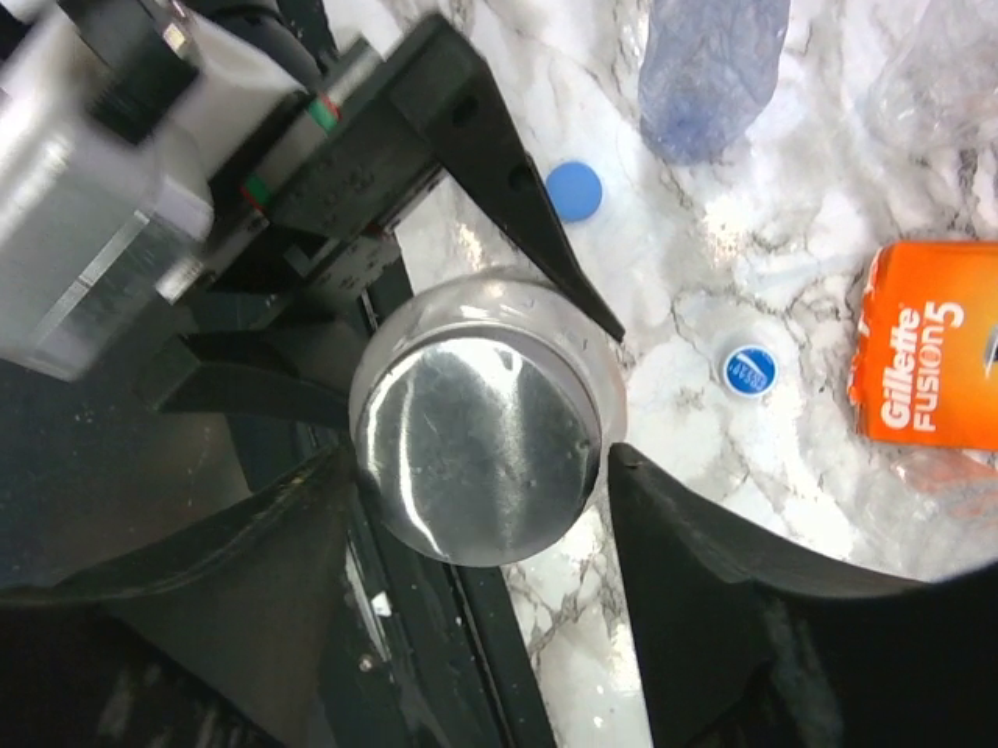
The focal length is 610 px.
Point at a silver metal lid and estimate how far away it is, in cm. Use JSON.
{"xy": [477, 451], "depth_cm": 12.8}
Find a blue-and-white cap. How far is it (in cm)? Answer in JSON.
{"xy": [746, 370], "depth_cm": 32.7}
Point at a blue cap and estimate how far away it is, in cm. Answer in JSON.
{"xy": [574, 189], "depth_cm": 34.8}
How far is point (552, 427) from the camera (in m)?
0.125
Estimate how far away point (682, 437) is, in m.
0.353
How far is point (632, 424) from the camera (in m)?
0.360
